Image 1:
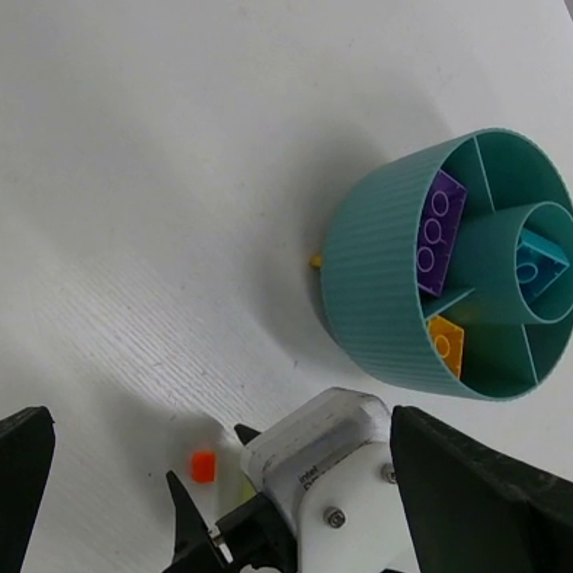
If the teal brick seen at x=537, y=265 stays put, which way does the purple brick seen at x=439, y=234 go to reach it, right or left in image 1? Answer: right
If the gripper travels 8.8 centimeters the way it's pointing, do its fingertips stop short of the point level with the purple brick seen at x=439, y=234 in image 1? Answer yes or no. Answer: Yes.
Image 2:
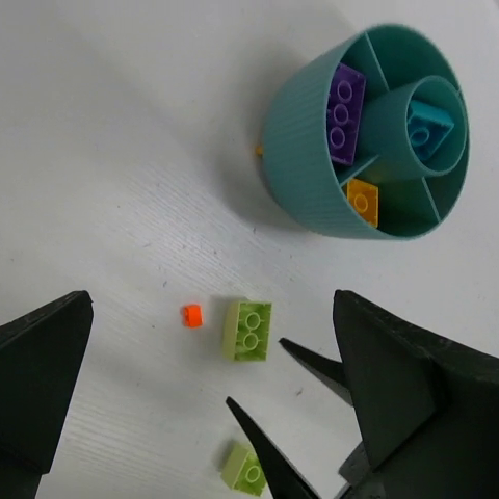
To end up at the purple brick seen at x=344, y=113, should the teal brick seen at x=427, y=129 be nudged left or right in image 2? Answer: left
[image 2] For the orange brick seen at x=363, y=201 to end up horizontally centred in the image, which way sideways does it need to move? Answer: left
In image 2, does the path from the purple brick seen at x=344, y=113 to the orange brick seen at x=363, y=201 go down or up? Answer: down
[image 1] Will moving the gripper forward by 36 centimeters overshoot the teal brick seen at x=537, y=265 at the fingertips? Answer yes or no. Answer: Yes.
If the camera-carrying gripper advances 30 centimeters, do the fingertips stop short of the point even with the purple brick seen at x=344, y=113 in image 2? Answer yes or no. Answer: No.
